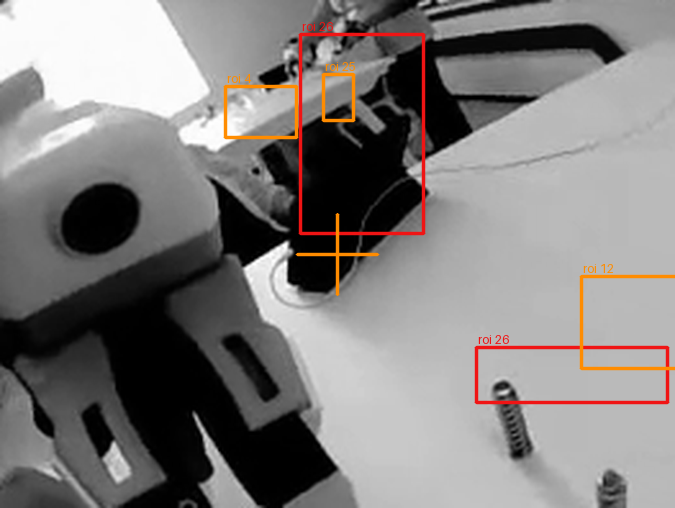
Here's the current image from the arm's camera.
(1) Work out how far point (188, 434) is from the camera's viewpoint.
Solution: 182 mm
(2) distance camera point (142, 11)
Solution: 4016 mm
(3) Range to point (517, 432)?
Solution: 297 mm
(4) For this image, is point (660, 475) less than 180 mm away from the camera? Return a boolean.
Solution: false
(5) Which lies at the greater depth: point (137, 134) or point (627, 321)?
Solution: point (627, 321)
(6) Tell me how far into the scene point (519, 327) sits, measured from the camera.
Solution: 416 mm
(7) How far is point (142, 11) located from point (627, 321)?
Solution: 4604 mm
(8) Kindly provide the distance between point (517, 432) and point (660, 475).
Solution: 93 mm
